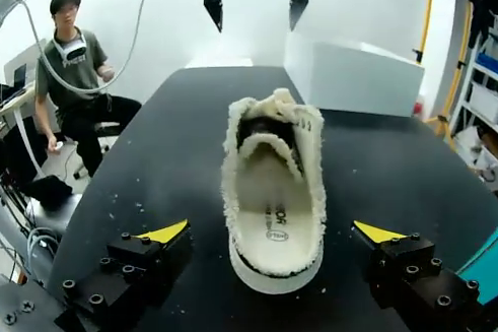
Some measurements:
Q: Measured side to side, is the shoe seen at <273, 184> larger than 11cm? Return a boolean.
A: false
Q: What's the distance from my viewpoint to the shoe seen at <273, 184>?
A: roughly 19.7cm
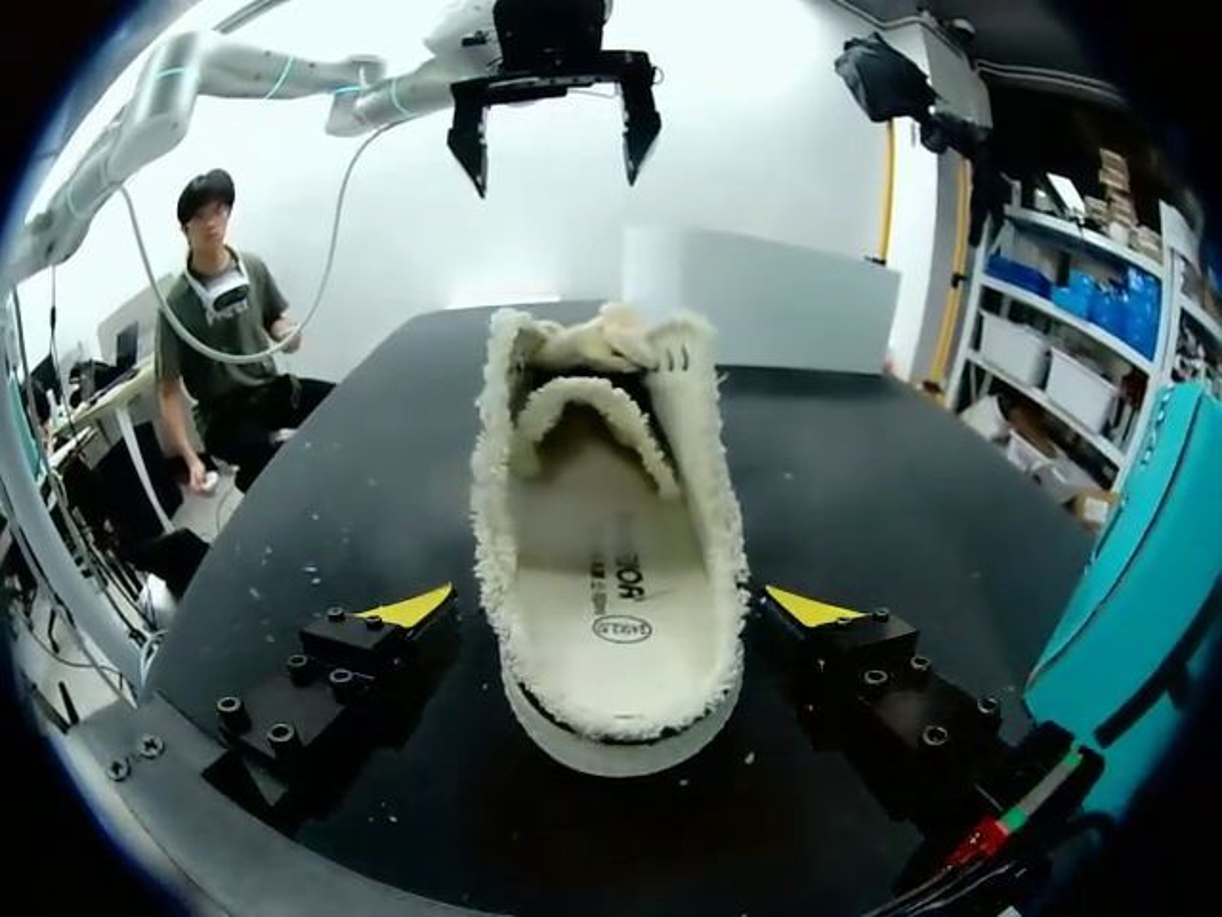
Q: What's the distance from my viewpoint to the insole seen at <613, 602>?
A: roughly 11.9cm
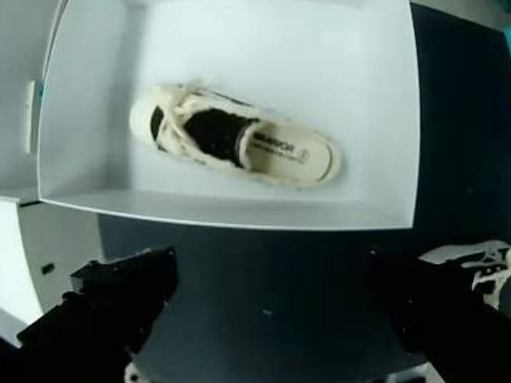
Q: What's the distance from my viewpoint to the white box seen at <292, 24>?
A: roughly 33.9cm
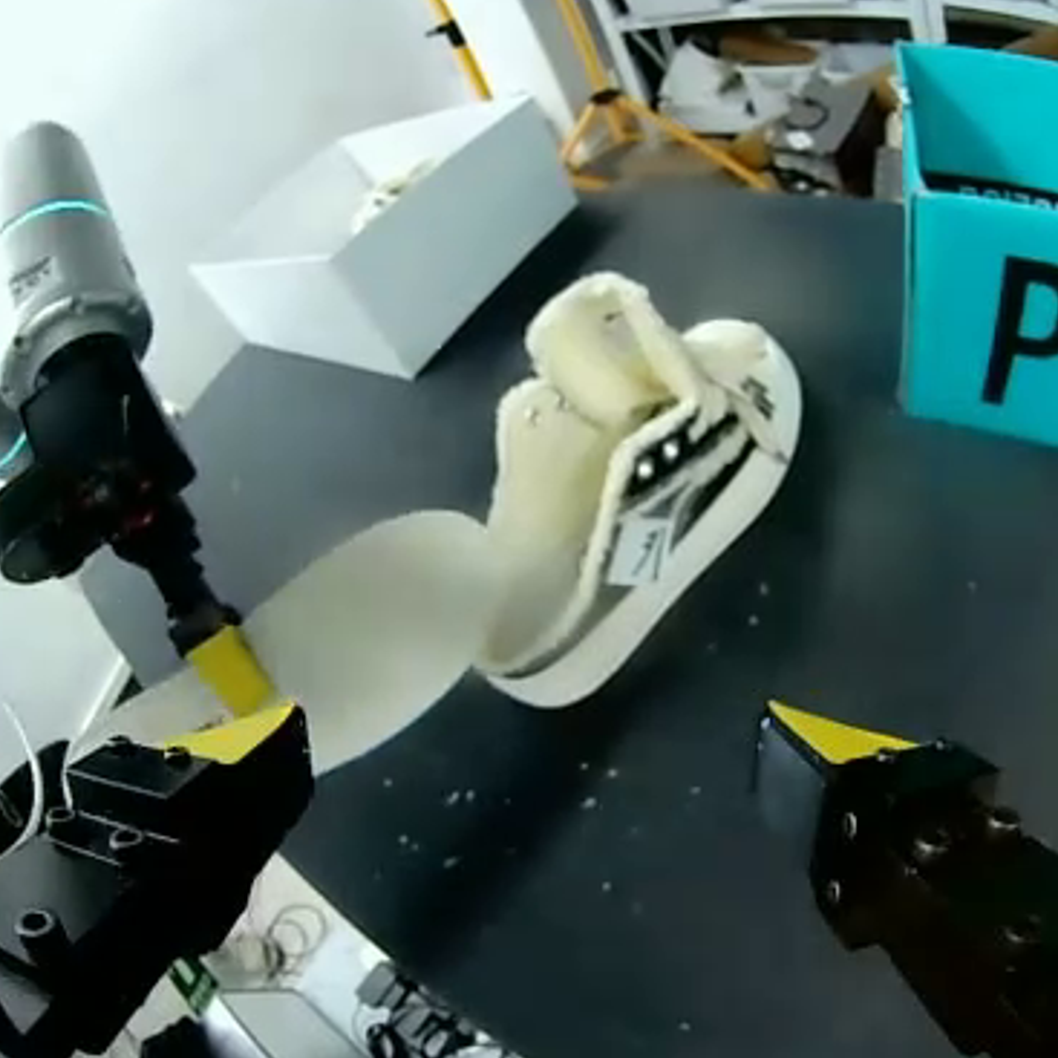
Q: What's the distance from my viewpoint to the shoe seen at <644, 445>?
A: roughly 25.8cm
